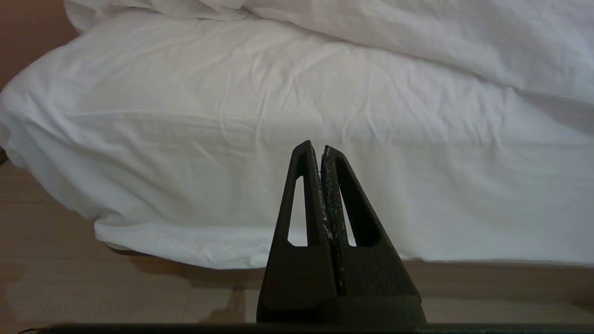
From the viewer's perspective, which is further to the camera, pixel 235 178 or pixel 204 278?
pixel 204 278

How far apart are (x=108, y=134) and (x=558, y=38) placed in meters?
0.571

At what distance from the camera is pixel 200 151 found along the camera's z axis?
40.6 cm

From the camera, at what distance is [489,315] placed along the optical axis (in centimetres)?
72.7

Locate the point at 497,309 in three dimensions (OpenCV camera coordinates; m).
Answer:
(0.487, 0.344, 0.733)

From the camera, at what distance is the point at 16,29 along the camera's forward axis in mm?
1170

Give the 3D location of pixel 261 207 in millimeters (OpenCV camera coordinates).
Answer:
(-58, 60, 466)

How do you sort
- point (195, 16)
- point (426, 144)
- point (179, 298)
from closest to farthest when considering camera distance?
1. point (426, 144)
2. point (195, 16)
3. point (179, 298)

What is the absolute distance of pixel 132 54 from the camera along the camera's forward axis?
452 millimetres

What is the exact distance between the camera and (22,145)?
436 millimetres

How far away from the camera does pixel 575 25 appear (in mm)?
337

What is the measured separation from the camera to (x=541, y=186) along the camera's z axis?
401mm

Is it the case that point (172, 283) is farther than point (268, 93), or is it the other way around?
point (172, 283)

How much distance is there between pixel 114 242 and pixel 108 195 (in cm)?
9.6

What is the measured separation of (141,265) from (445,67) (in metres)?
0.861

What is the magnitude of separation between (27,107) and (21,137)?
0.160 ft

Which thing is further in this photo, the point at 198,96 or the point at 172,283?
the point at 172,283

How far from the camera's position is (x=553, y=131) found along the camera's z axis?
36.3 centimetres

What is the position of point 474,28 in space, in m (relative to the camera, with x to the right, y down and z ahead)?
(0.230, -0.184, 0.389)

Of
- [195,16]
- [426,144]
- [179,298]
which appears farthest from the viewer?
[179,298]

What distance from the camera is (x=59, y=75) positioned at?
1.406ft

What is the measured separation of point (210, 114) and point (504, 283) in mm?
829

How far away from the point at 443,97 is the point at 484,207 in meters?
0.175
